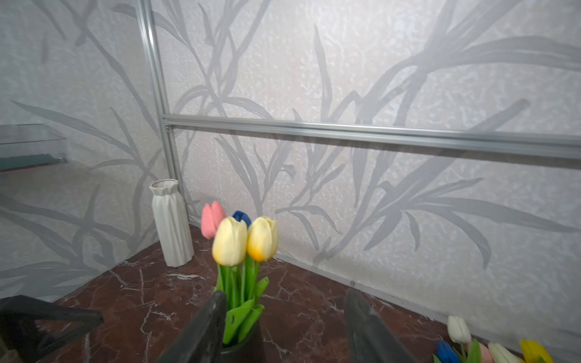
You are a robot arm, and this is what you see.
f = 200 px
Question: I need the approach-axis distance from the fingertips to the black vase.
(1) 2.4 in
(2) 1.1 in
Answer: 1

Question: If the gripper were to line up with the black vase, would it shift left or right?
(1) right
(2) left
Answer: 2

